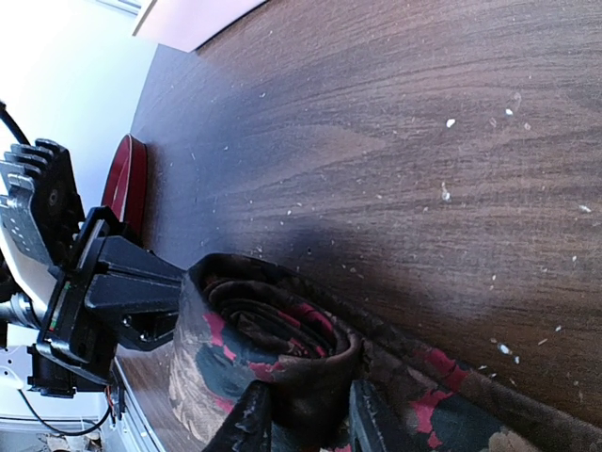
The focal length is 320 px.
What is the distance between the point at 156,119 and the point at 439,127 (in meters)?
0.42

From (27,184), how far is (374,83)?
148mm

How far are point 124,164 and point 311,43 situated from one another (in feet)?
1.57

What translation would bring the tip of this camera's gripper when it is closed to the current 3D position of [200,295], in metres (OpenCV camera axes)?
(-0.036, -0.031, 0.009)

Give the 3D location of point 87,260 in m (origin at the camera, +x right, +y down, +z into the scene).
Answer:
(-0.123, 0.020, 0.151)

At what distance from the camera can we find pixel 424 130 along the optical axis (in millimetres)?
107

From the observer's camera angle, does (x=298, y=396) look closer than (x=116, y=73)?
Yes

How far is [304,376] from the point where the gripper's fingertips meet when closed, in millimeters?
18

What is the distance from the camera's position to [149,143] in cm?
41.0

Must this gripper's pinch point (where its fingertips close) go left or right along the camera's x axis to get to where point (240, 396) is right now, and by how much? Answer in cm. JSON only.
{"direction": "left", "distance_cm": 2.1}

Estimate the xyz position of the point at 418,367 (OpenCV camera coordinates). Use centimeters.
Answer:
(3.6, 4.5, 9.0)

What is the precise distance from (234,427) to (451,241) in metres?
0.08

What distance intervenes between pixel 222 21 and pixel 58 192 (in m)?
0.23

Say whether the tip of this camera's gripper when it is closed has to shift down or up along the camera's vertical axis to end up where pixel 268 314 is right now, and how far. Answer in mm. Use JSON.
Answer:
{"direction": "up", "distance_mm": 24}

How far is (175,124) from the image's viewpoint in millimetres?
326

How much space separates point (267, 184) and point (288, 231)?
0.110 ft

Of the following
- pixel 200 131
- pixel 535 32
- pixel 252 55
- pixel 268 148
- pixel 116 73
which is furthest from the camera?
pixel 116 73

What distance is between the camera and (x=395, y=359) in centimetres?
9.4

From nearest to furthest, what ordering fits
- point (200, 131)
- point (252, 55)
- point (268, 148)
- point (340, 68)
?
point (340, 68), point (268, 148), point (252, 55), point (200, 131)

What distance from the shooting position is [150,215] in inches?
13.29

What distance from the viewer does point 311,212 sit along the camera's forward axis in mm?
144

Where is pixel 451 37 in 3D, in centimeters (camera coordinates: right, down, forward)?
(5.7, -7.3, 10.1)

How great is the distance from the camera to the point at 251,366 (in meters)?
0.08

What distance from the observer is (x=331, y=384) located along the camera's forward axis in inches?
3.25

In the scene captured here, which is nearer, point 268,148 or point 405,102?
point 405,102

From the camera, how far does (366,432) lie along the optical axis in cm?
6.6

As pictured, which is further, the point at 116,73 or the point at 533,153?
the point at 116,73
